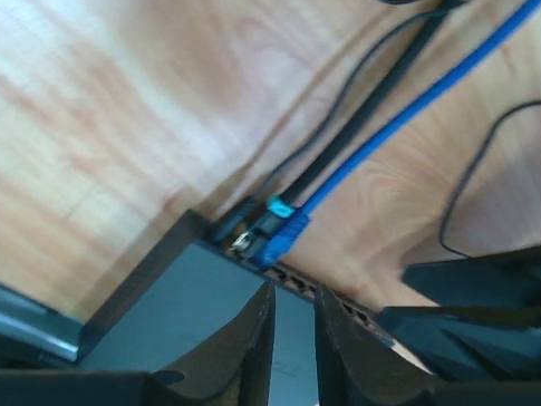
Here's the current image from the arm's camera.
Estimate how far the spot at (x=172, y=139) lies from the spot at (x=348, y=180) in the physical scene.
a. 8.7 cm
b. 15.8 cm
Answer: a. 8.7 cm
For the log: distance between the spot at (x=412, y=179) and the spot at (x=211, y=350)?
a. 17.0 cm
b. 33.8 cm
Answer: a. 17.0 cm
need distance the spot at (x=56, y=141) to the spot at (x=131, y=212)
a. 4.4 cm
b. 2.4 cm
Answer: a. 4.4 cm
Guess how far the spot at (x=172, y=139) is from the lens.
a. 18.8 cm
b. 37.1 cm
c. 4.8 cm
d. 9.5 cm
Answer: a. 18.8 cm
